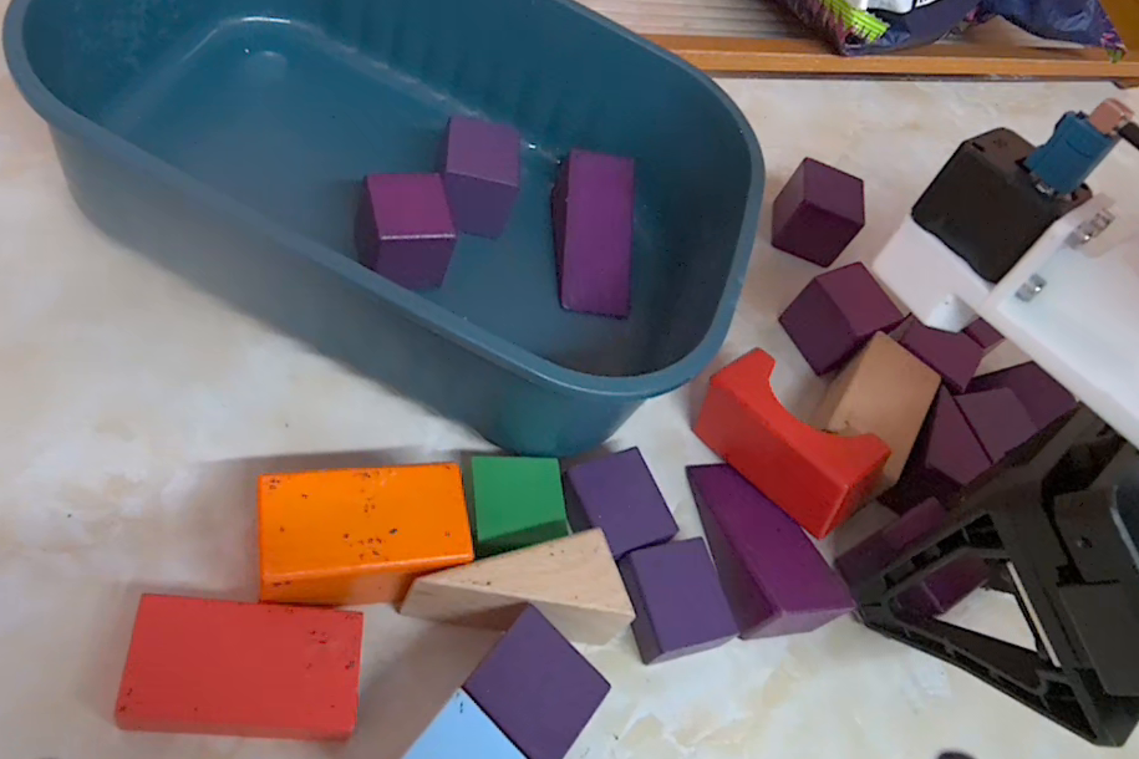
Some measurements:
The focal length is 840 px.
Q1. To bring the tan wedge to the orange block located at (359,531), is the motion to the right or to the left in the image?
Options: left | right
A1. left

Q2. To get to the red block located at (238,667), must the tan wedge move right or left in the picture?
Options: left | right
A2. left

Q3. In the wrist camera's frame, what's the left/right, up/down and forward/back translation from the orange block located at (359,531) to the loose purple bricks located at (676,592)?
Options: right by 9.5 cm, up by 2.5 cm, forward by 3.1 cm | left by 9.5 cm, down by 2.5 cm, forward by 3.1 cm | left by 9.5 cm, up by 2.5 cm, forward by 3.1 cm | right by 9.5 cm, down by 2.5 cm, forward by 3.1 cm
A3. right by 9.5 cm, down by 2.5 cm, forward by 3.1 cm

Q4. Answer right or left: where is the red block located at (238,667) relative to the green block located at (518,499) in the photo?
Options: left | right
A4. left

